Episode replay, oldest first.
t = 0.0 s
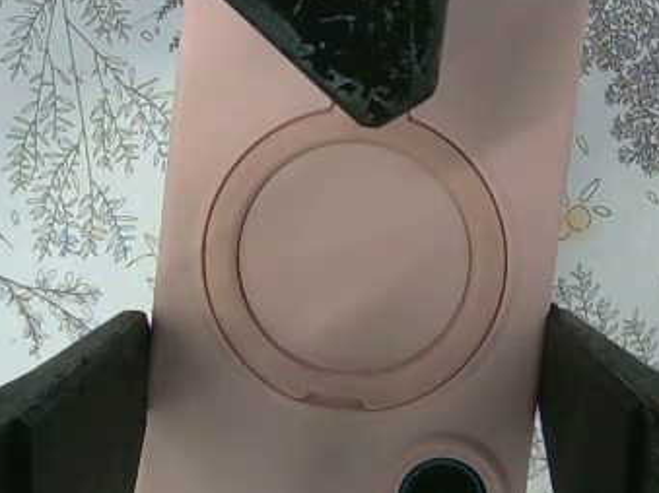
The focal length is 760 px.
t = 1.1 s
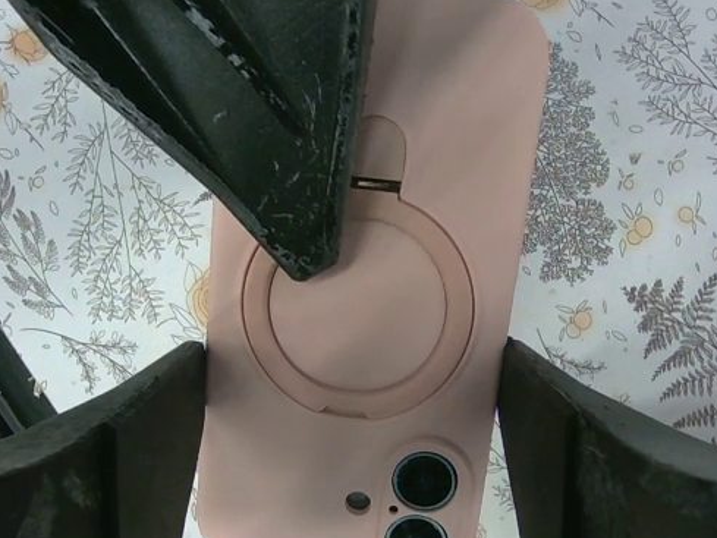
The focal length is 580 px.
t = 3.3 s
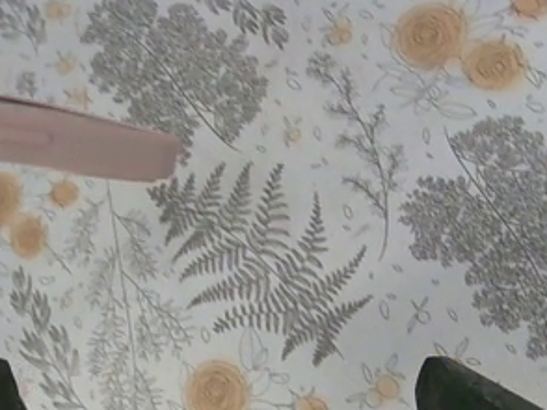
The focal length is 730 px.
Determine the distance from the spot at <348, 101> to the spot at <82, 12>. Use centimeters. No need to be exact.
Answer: about 21 cm
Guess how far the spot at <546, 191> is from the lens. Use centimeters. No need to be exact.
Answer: about 39 cm
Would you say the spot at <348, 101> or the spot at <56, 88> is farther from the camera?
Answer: the spot at <56, 88>
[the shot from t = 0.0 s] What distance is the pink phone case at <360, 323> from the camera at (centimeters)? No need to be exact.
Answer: about 14 cm
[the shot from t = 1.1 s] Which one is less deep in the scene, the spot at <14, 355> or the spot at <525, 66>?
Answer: the spot at <525, 66>
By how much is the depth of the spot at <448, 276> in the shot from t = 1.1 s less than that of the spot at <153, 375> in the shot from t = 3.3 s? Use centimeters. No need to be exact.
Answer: 29 cm
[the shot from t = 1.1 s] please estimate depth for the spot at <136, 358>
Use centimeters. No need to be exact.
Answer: about 31 cm
